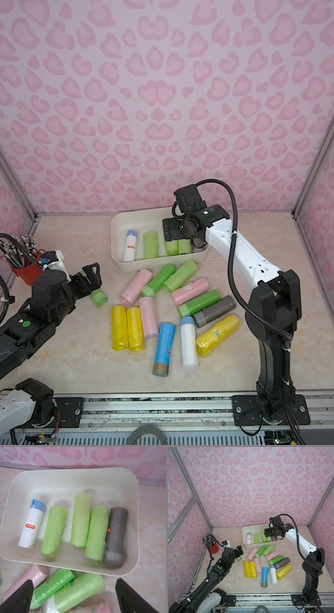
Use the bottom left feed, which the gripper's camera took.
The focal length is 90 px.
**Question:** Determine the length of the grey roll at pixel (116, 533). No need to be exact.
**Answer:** 145 millimeters

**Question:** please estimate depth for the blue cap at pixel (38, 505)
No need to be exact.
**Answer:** 300 millimeters

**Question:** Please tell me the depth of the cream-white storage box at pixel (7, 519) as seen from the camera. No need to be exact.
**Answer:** 289 millimeters

